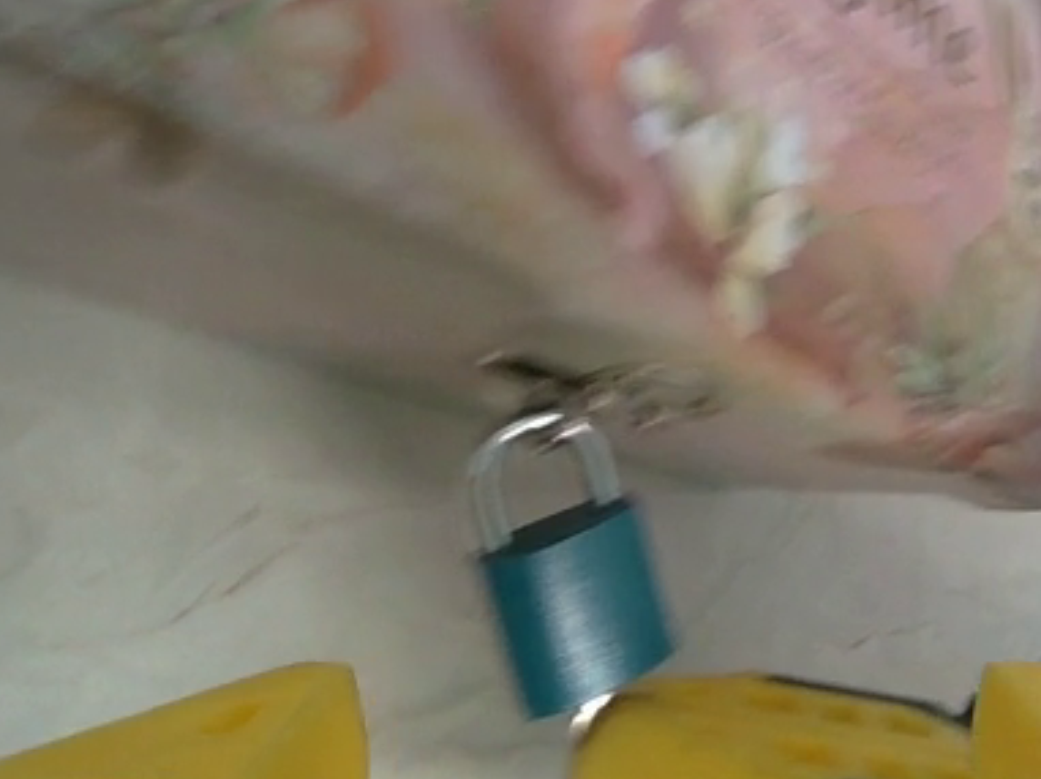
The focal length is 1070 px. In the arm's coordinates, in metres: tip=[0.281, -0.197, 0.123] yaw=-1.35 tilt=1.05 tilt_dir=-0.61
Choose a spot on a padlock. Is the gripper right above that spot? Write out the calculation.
Padlock: pixel (581, 619)
Going straight down, the gripper lands at: (108, 632)
Error right in the picture ≈ 0.037 m
Error up in the picture ≈ 0.002 m
Picture right, in the arm's axes = (cos(yaw), sin(yaw)) = (cos(-1.35), sin(-1.35)) = (0.219, -0.976)
Picture up, in the arm's axes = (-sin(yaw), cos(yaw)) = (0.976, 0.219)
Move = error right · picture right + error up · picture up = 0.037 · (0.219, -0.976) + 0.002 · (0.976, 0.219) = (0.010, -0.036) m
Goal = tip + move = (0.281, -0.197) + (0.010, -0.036) = (0.291, -0.233) m
Distance to move = √(0.010² + (-0.036)²) = 0.037 m
Lined up (within 0.02 m)? 0.037 ≥ 0.02, so no
